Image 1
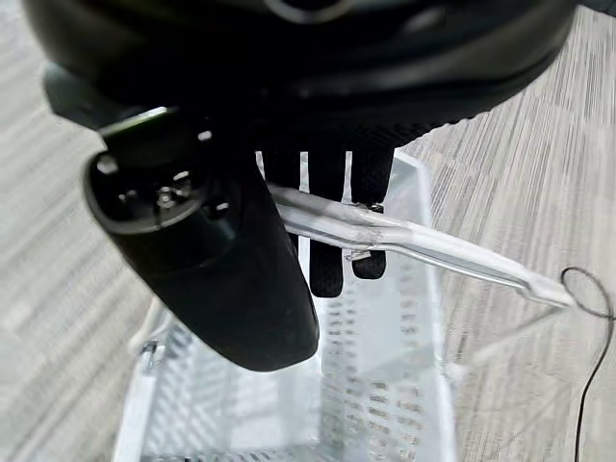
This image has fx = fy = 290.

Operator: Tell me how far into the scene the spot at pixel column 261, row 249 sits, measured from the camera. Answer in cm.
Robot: 6.6 cm
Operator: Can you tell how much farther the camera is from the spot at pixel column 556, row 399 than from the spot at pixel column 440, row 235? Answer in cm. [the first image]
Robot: 50.5 cm
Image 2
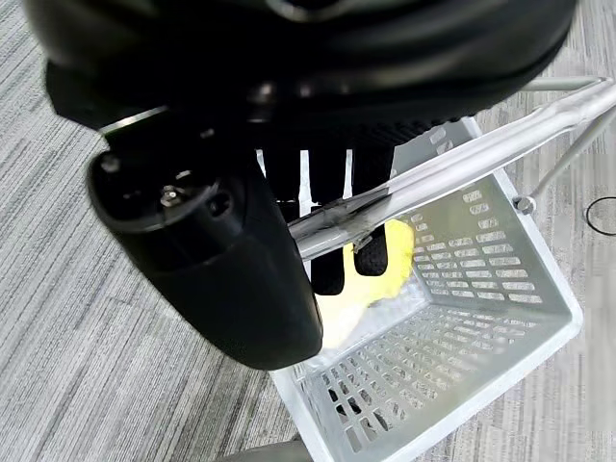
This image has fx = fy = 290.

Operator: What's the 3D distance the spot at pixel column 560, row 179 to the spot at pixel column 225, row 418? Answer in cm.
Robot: 118.9 cm
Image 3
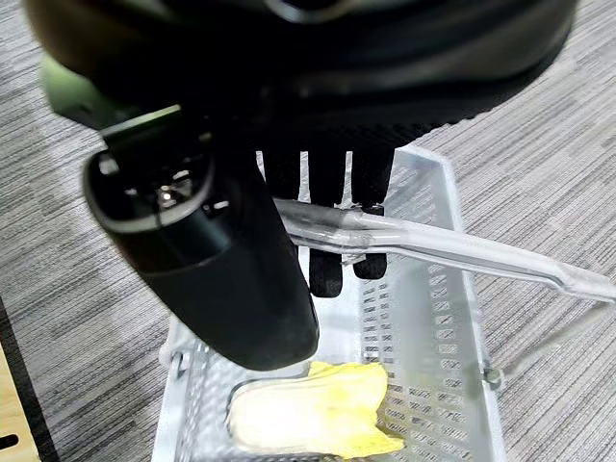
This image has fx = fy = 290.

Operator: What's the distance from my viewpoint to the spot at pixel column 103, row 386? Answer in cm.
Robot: 53.0 cm
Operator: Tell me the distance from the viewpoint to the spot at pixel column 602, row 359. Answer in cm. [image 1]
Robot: 65.8 cm
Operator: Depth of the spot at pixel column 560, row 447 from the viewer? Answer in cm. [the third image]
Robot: 53.6 cm
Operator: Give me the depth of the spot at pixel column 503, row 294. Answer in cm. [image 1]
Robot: 71.6 cm
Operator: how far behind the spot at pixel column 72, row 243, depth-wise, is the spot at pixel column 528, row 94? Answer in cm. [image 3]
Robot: 20.7 cm
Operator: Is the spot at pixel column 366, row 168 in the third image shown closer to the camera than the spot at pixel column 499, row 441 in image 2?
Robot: Yes
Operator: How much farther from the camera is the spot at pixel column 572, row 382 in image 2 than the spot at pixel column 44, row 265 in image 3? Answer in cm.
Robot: 10.3 cm
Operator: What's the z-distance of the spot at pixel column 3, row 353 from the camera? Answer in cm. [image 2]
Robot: 51.8 cm
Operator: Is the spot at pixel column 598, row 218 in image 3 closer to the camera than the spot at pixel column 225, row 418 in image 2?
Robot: No
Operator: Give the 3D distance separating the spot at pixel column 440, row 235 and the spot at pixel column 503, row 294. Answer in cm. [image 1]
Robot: 75.8 cm
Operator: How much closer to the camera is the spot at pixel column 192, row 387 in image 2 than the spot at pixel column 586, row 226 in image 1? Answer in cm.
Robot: 27.3 cm
